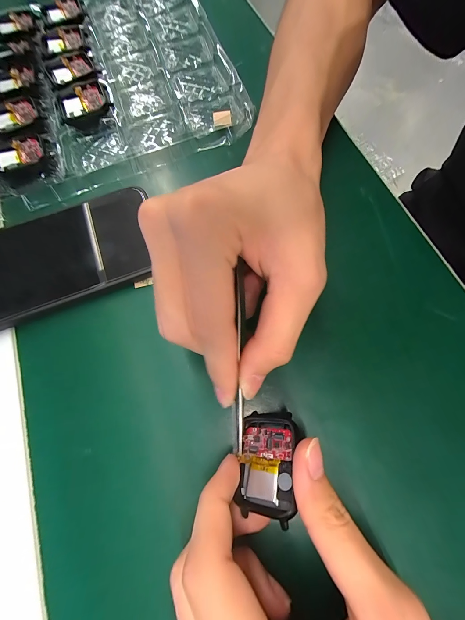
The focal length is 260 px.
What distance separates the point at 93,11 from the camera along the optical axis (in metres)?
0.30

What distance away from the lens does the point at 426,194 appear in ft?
1.14

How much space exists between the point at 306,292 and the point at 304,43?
19.4 cm

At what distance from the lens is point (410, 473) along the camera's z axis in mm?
144

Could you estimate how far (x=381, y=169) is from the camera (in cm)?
107.4

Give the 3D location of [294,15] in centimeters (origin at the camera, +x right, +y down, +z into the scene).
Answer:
(4.8, -22.8, 20.0)

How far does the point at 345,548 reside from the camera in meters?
0.10

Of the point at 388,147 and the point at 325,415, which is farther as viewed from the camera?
the point at 388,147

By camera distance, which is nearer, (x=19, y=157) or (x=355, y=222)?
(x=355, y=222)

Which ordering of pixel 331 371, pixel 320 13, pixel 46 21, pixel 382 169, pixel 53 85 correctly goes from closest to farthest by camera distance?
pixel 331 371 < pixel 320 13 < pixel 53 85 < pixel 46 21 < pixel 382 169

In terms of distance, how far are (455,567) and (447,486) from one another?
0.114ft

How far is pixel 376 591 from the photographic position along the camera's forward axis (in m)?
0.10

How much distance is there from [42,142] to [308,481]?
12.35 inches

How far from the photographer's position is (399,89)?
113.6 cm

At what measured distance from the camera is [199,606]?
0.284 feet

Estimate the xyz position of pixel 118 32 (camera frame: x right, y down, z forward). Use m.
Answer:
(-0.126, -0.308, 0.286)

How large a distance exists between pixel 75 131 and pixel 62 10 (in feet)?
0.61

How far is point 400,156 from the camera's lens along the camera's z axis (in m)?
1.33

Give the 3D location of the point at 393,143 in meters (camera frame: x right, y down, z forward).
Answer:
(0.797, -0.826, 1.280)

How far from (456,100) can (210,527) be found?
1.90 metres

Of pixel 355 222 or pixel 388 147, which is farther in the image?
pixel 388 147

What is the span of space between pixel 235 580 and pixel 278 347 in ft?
0.28

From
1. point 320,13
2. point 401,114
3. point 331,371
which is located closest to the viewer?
point 331,371
